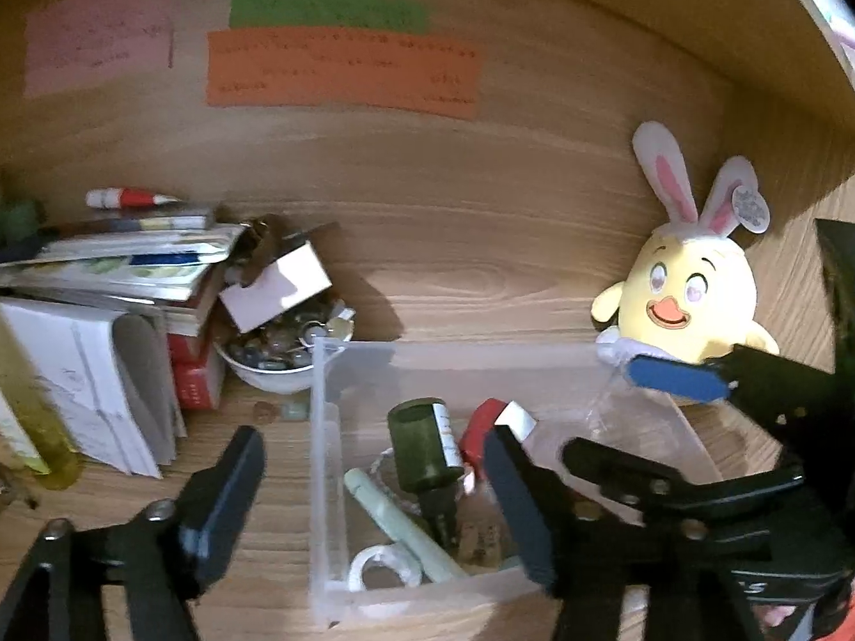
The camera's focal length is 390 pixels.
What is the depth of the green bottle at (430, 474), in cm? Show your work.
True span ~ 3.9 cm
Edges: (397, 480), (463, 469)
Span in pixels = sqrt((463 - 397)**2 + (480 - 469)**2) = 67 px
Depth = focal length * true span / span in pixels = 390 * 3.9 / 67 = 22.7 cm
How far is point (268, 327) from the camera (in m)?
0.273
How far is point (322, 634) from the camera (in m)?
0.164
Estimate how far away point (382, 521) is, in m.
0.211
